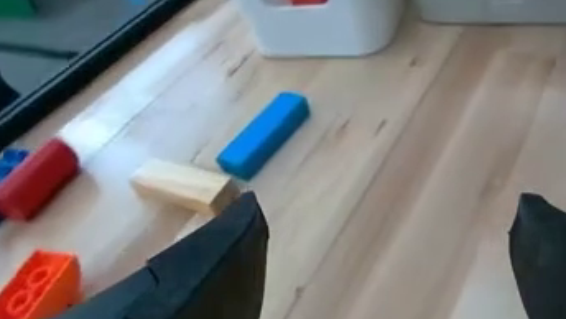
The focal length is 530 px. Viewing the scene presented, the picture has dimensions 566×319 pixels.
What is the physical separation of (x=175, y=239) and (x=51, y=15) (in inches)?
139.71

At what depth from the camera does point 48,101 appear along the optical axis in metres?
0.51

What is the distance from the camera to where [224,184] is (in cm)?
34.4

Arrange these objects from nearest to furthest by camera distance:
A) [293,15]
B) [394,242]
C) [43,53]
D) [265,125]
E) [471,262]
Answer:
[471,262], [394,242], [265,125], [293,15], [43,53]

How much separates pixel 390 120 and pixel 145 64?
0.894 ft

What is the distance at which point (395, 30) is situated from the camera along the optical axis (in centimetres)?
43.7

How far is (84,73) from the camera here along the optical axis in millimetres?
533

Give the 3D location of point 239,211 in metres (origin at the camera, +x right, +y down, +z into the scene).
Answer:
(-0.008, 0.009, 0.099)

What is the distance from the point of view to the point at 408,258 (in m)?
0.28

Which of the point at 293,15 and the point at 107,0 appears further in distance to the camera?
the point at 107,0

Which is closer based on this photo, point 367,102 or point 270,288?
point 270,288

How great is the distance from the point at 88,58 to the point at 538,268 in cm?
51.8

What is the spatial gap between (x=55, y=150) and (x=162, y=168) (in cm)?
9.6

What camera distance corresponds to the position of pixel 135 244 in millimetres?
350

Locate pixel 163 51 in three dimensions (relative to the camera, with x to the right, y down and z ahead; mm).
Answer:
(-117, -108, 540)

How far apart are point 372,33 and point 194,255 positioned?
367mm

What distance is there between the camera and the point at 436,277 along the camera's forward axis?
0.27m

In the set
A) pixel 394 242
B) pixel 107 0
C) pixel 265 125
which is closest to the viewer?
pixel 394 242

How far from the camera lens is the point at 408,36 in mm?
436

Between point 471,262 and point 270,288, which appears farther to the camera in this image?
point 270,288

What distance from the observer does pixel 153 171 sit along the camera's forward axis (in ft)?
1.23

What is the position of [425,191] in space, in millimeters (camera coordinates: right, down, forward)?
(84, 19, 310)

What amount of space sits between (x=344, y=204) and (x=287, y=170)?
55 millimetres
